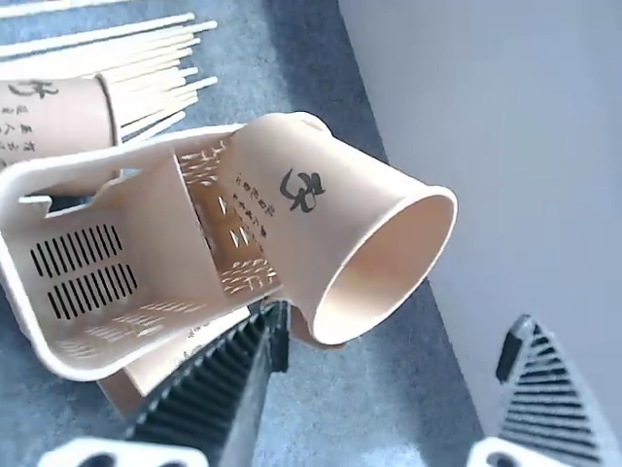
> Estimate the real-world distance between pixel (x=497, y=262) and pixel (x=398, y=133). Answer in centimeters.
16.0
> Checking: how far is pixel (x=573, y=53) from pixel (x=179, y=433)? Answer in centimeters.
34.7
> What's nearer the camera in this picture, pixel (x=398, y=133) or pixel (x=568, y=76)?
pixel (x=568, y=76)
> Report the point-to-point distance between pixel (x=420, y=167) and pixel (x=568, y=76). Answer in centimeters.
15.6
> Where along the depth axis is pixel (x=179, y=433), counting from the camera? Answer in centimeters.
8.0
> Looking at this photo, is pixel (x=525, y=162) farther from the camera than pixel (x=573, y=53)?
Yes
